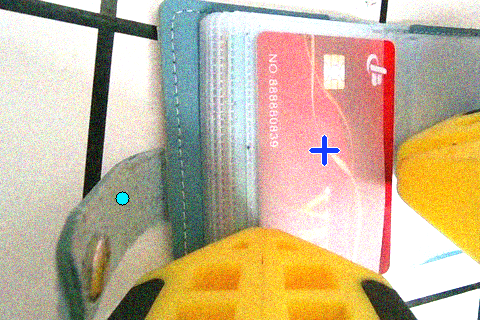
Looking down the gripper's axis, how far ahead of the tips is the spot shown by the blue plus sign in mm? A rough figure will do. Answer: 21
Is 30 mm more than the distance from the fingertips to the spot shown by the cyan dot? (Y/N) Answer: N
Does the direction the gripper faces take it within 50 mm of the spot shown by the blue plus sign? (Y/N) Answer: Y
